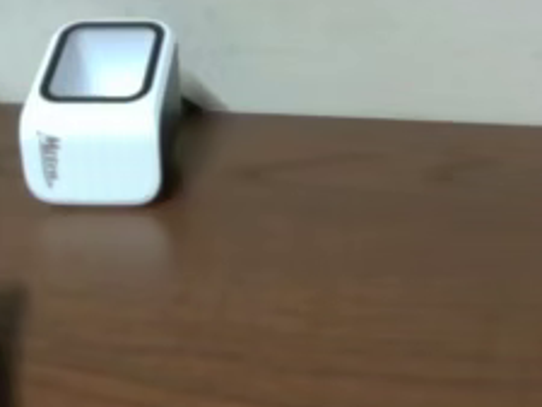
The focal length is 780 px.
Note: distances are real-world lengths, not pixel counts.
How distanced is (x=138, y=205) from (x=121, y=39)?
0.366ft

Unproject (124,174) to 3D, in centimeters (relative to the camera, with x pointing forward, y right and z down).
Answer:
(47.8, -8.8, -1.7)

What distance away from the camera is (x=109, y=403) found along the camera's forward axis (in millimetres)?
343

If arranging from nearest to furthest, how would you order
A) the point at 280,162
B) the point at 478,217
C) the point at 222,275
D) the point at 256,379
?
the point at 256,379 → the point at 222,275 → the point at 478,217 → the point at 280,162

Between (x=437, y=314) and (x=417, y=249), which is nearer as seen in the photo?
(x=437, y=314)

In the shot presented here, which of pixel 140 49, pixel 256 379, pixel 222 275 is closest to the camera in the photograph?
pixel 256 379

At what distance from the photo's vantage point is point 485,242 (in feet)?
1.473

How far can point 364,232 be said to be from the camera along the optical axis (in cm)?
46.1

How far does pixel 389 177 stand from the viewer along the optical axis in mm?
522

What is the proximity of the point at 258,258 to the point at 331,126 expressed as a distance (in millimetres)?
186

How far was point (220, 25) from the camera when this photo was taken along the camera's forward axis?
0.588 m

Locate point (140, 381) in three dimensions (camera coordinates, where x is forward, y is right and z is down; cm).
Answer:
(35.5, -5.9, 8.2)

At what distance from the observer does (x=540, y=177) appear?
516mm

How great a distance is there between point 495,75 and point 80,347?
1.179 ft

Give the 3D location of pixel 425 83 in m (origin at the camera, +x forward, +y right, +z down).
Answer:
(0.583, 0.115, -0.089)

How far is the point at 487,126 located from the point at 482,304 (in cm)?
22.9

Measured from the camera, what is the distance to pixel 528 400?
0.335m

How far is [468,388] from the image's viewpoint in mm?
343

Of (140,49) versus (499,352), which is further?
(140,49)

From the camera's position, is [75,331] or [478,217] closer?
[75,331]

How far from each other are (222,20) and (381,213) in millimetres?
204

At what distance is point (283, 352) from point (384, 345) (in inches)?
1.92

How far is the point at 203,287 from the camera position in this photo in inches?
16.42
